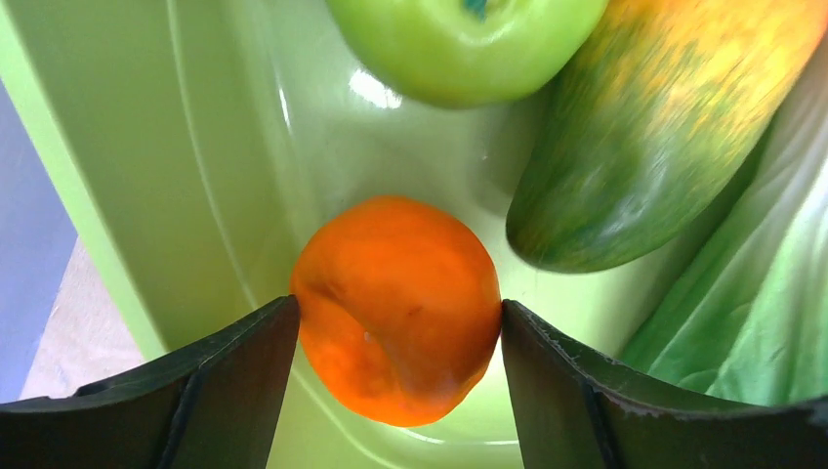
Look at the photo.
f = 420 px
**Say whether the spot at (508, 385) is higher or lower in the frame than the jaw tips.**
Lower.

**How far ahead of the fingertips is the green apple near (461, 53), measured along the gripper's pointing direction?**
About 0.6 in.

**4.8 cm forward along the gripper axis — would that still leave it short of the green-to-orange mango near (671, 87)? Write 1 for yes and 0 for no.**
0

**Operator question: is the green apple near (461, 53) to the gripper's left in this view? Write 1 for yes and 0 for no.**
0

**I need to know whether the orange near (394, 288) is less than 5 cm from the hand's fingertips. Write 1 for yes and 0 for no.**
1

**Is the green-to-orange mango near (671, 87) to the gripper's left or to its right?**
Right.

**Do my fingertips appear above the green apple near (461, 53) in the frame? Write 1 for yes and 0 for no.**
0.

